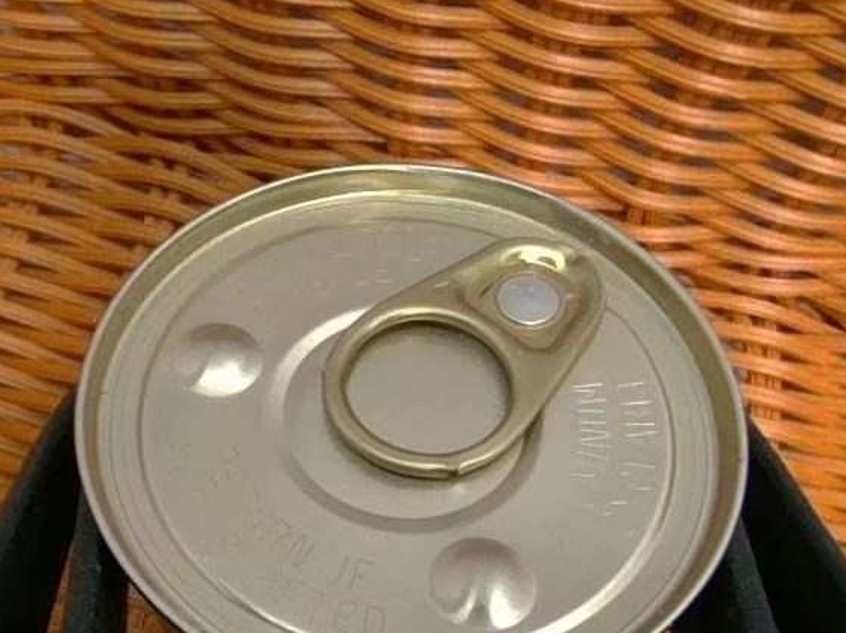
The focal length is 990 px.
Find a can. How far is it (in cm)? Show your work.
Location: (415, 428)
Endpoints: (155, 607), (688, 296)
Apparent span = sqrt((688 - 155)^2 + (607 - 296)^2) = 617 px
Real span ≈ 6.5 cm
Depth = focal length * real span / apparent span = 990 * 6.5 / 617 = 10.4 cm
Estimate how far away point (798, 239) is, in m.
0.168
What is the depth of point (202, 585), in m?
0.093
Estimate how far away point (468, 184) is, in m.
0.114
